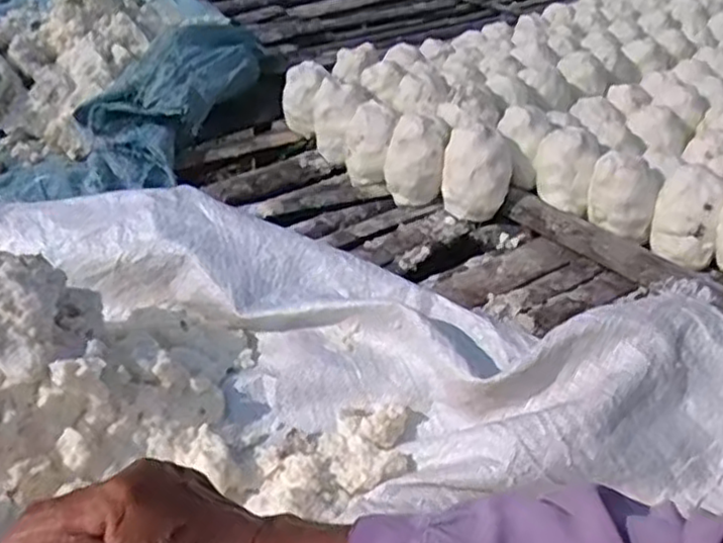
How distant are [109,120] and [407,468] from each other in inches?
24.84

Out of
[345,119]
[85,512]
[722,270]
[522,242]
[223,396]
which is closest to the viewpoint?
[85,512]

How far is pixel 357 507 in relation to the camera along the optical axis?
0.579m

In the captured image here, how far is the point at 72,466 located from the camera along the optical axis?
0.602 meters

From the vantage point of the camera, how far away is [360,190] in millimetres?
937

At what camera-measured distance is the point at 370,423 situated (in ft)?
2.105

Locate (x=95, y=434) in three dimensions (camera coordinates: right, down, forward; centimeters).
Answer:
(-21.6, 13.2, 61.6)

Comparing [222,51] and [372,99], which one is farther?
[222,51]

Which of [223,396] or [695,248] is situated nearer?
[223,396]

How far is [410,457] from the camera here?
0.617 metres

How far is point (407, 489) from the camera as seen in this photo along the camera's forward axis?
0.576 meters

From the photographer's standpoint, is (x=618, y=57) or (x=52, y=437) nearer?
(x=52, y=437)

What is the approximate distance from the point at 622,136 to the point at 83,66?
744 mm

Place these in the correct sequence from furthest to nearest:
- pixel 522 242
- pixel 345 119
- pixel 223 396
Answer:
pixel 345 119 → pixel 522 242 → pixel 223 396

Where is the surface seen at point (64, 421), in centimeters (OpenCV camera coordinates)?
(-23.8, 12.0, 60.7)

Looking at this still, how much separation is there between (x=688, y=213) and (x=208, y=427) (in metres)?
0.535

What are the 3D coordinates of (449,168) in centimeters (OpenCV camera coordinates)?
(10.7, -12.4, 88.1)

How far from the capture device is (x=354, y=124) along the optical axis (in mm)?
935

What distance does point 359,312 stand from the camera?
689 mm

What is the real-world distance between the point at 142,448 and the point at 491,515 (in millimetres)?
360

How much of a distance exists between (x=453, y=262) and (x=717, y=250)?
11.30 inches

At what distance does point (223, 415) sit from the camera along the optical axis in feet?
2.182

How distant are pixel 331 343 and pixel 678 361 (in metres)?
0.305
